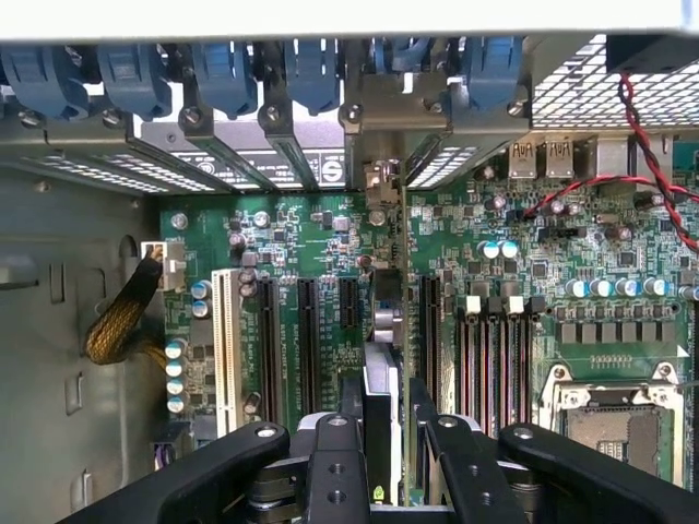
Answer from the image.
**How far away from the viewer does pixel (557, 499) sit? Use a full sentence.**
The distance from the camera to pixel (557, 499) is 9 centimetres.

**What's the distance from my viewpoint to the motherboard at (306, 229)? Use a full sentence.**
From the look of it, the motherboard at (306, 229) is 22 centimetres from the camera.

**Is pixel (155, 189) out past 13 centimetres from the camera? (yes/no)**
yes

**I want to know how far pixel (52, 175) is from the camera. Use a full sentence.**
Seen from the camera, pixel (52, 175) lies at a depth of 14 centimetres.

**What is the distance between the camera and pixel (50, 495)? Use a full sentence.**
The range from the camera to pixel (50, 495) is 14 centimetres.

